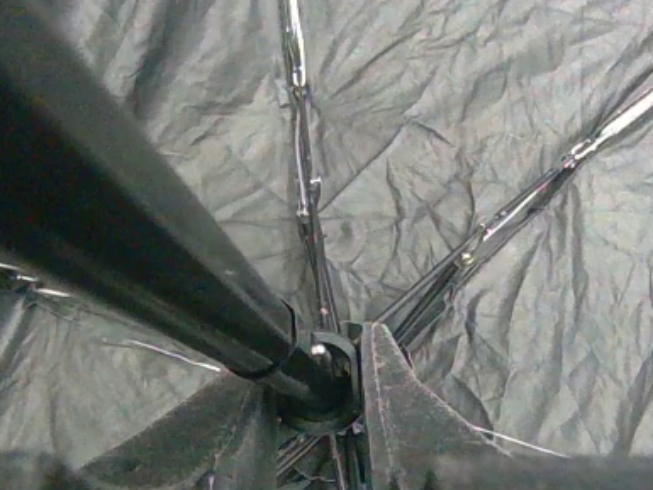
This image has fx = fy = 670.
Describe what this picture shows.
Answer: It shows the underside of what looks like an open umbrella, with a dark central pole, thin jointed metal ribs and wrinkled dark grey fabric, and two dark gripper fingers near the bottom.
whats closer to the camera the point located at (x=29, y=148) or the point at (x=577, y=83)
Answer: That's the point located at (x=29, y=148).
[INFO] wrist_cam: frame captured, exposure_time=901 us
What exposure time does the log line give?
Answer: The log line gives an exposure time of 901 us.
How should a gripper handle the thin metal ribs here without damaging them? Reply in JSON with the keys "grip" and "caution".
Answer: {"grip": "Hold lightly near a joint and move slowly along the way the rib folds", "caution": "Do not bend the ribs sideways or snag the fabric behind them"}
